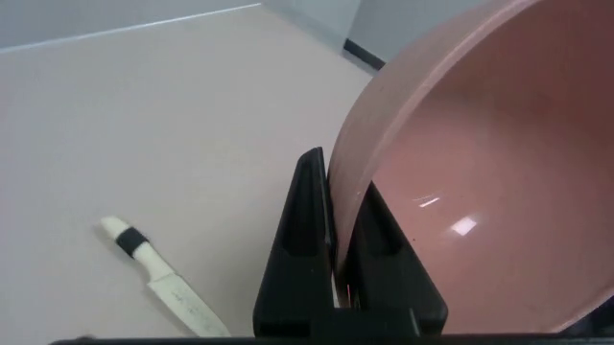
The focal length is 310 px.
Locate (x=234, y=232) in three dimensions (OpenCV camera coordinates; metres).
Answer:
(-0.091, 0.071, 0.387)

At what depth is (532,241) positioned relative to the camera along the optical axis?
0.147 metres

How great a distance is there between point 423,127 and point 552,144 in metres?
0.058

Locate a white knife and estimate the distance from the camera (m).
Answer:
(164,282), 0.314 m

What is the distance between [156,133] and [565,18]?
0.445 metres

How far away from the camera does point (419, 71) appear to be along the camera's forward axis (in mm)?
72

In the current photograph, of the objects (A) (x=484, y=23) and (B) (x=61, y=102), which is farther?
(B) (x=61, y=102)

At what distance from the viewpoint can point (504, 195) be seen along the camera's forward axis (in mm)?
151

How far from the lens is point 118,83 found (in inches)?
18.31

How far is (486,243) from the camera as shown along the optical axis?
0.152 m

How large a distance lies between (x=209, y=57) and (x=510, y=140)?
22.06 inches

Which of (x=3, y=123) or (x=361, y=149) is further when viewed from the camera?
(x=3, y=123)

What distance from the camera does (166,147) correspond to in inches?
16.80

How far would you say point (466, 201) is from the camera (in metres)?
0.153

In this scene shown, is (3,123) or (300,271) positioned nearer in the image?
(300,271)

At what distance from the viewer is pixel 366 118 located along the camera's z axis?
8.5cm

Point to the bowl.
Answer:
(480, 192)

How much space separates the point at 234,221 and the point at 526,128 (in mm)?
328

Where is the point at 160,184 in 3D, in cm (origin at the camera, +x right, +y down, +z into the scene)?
(-18.4, 1.2, 39.0)
